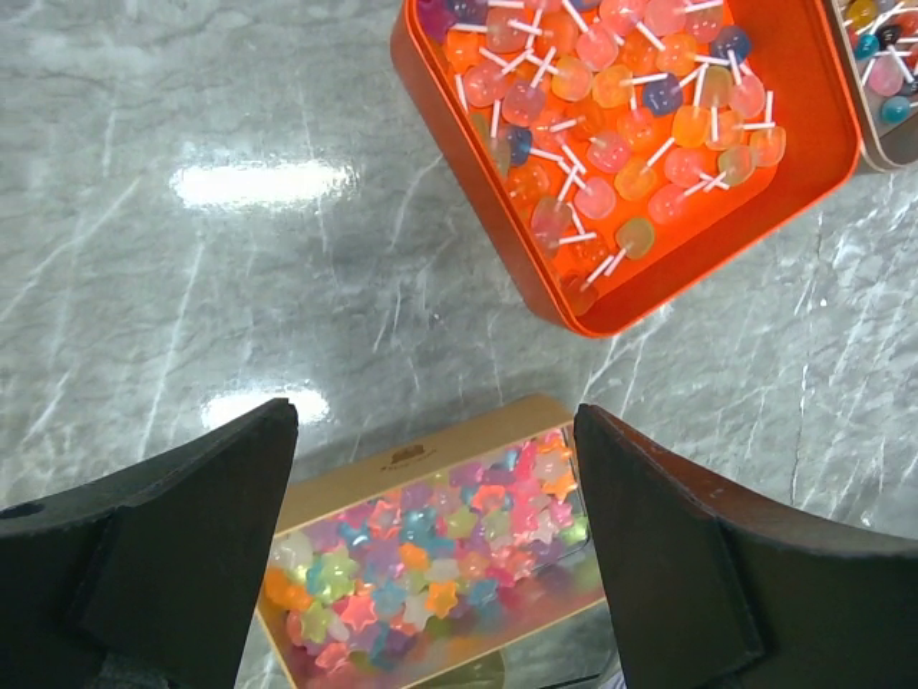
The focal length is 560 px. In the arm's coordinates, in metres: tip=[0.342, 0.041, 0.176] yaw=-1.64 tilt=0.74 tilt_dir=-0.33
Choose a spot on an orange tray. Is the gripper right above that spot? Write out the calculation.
Orange tray: at (795, 58)
Going straight down, the gripper lands at: (379, 330)
Error right in the image: about 0.218 m
Error up in the image: about 0.147 m
Image right, in the arm's axes = (cos(yaw), sin(yaw)) = (cos(-1.64), sin(-1.64)) = (-0.069, -0.998)
Image up, in the arm's axes = (-sin(yaw), cos(yaw)) = (0.998, -0.069)
Move = error right * image right + error up * image up = 0.218 * (-0.069, -0.998) + 0.147 * (0.998, -0.069) = (0.132, -0.228) m
New position = tip + move = (0.342, 0.041) + (0.132, -0.228) = (0.474, -0.187) m
Length of the move = sqrt(0.132^2 + (-0.228)^2) = 0.263 m
Lined up (within 0.02 m)? 0.263 >= 0.02, so no
